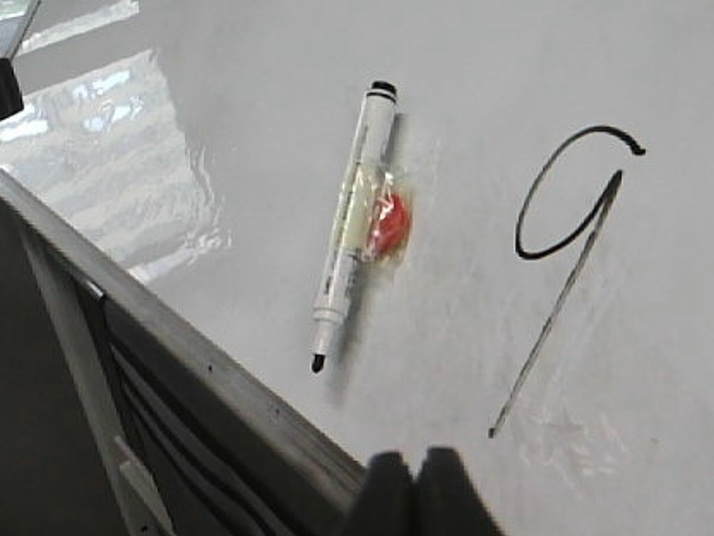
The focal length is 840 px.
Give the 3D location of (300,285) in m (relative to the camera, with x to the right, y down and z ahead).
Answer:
(-0.028, 0.009, 0.420)

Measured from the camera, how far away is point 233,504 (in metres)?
0.495

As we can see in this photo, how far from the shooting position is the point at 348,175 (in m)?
0.381

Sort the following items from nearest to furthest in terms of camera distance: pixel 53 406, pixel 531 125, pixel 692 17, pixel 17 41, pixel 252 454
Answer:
pixel 692 17 → pixel 531 125 → pixel 252 454 → pixel 17 41 → pixel 53 406

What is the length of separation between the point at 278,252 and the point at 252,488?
0.128m

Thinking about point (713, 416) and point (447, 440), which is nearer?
point (713, 416)

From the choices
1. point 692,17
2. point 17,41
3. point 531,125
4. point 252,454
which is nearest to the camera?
point 692,17

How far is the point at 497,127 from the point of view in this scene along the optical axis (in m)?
0.364

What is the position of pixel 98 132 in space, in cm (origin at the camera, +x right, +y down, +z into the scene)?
(-19.3, -10.1, 64.7)

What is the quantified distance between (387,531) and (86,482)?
1229 millimetres

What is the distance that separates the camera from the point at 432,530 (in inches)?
3.47

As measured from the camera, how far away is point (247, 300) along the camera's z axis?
17.59 inches

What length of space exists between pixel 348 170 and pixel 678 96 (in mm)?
146

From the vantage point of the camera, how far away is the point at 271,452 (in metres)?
0.393

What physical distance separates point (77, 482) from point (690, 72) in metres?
1.111

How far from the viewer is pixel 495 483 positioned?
1.009 ft

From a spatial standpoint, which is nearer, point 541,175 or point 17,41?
point 541,175

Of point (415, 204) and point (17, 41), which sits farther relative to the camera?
point (17, 41)

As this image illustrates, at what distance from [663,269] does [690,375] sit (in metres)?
0.040

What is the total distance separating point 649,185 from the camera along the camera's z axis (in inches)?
11.96

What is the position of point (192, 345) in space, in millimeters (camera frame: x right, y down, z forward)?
(-90, 42, 467)

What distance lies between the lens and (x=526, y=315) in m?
0.323

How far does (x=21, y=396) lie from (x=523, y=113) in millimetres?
959
